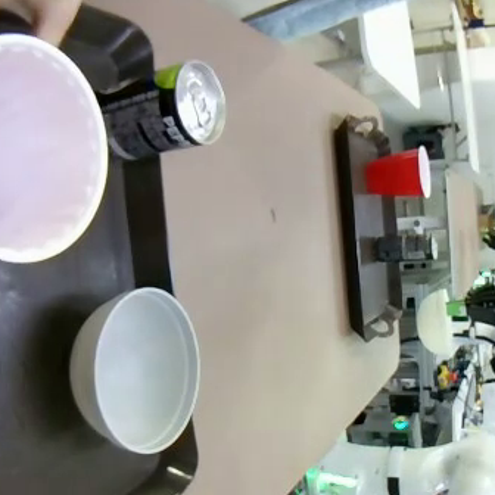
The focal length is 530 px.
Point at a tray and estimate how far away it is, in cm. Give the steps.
Pixel: (366, 311)
Edge pixels: (359, 119), (378, 336)
Size in the image = sqrt((378 - 359)^2 + (336 - 119)^2) = 218 px
Physical size ≈ 39.7 cm
Distance = focal length * physical size / size in the image = 530 * 39.7 / 218 = 96.5 cm
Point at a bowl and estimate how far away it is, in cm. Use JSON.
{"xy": [136, 357], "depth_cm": 38.4}
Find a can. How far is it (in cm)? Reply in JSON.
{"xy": [165, 112], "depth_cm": 31.8}
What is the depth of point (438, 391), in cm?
274.7
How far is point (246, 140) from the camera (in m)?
0.599
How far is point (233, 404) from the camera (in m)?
0.563
